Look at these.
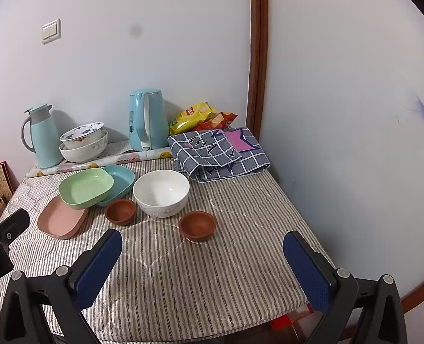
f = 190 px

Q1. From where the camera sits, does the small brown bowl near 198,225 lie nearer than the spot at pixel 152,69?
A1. Yes

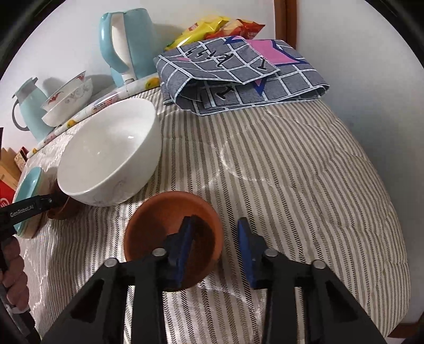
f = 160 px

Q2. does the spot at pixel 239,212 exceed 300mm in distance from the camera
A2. No

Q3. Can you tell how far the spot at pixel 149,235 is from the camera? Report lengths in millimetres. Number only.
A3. 114

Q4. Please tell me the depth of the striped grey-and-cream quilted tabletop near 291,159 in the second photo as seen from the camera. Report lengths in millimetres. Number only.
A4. 155

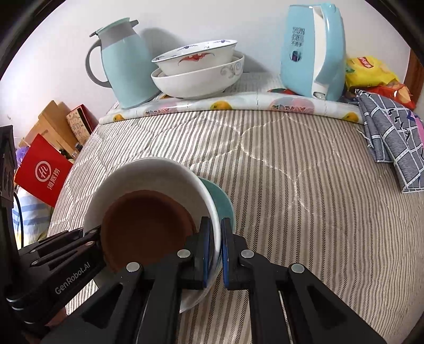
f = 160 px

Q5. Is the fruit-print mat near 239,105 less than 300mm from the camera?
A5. Yes

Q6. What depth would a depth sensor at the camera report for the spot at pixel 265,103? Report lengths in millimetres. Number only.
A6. 241

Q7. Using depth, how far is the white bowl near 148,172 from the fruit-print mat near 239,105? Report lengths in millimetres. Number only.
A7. 197

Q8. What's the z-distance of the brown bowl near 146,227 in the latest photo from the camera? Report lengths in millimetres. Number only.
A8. 117

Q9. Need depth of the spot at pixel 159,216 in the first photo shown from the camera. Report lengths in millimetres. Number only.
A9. 369

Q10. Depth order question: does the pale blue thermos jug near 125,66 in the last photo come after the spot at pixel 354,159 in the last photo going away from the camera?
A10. Yes

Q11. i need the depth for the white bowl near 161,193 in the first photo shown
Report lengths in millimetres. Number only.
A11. 433

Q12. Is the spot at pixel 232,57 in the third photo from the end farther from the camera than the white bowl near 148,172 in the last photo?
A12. Yes

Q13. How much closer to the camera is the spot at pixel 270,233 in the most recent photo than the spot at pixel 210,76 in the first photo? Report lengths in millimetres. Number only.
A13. 523

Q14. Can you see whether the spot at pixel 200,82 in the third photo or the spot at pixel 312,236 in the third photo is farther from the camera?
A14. spot at pixel 200,82 in the third photo

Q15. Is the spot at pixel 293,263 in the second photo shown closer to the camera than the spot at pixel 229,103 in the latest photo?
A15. Yes

